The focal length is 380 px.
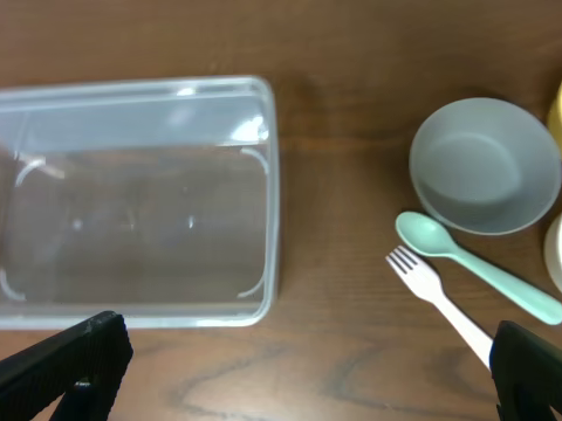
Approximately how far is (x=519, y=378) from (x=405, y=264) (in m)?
0.26

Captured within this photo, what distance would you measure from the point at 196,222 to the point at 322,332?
0.16 metres

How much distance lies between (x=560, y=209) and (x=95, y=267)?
441 millimetres

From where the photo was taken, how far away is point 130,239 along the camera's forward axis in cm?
38.4

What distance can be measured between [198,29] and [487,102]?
0.31 m

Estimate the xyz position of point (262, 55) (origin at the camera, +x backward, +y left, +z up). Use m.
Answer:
(-0.409, 0.019, 0.167)

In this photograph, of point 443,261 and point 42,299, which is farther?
point 42,299

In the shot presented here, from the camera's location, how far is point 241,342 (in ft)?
1.14

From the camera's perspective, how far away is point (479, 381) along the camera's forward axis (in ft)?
1.01

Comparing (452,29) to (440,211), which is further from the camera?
(452,29)

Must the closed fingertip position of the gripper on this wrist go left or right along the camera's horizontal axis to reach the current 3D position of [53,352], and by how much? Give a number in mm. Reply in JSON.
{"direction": "left", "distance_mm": 48}

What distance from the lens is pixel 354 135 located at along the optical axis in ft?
1.22

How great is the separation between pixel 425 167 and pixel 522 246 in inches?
4.35

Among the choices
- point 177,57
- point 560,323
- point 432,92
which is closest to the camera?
point 560,323

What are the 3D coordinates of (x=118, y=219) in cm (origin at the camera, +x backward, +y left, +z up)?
(-39.1, 16.2, -0.9)

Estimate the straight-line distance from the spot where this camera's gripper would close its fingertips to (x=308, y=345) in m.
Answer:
0.26

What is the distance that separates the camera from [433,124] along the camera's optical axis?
0.33 m

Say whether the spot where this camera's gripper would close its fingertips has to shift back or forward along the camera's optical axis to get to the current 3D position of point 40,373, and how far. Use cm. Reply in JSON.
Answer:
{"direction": "back", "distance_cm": 2.6}

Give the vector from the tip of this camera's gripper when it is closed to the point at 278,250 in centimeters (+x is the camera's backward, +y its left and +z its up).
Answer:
(-25.7, 0.8, -0.3)

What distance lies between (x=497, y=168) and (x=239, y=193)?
0.807ft

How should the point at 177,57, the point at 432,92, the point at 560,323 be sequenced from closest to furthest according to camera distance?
the point at 560,323 < the point at 432,92 < the point at 177,57

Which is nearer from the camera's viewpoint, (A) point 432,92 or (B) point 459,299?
(B) point 459,299

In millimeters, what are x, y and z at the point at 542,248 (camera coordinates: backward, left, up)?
(-322, -233, -34)

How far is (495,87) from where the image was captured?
1.184ft

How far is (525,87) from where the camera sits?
35.6 cm

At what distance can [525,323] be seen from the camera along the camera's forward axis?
0.31 meters

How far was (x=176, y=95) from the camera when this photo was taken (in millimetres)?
314
